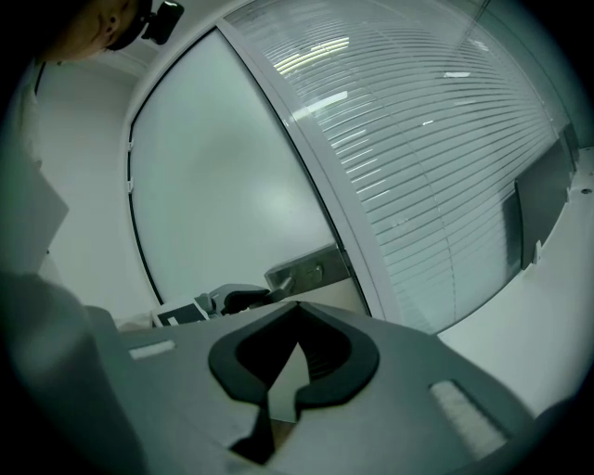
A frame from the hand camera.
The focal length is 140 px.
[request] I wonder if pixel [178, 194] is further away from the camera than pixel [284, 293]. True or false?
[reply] True
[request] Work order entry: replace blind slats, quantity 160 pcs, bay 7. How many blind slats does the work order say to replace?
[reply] 160 pcs
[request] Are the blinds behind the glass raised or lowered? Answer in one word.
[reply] Lowered
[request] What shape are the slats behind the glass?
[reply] Long, thin strips
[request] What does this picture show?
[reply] A fisheye view from a gripper shows its grey body and black jaws in front of a frosted panel and a glass pane with horizontal blinds, with part of a person's face at the top left.
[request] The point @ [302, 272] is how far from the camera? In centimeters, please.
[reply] 27 centimetres
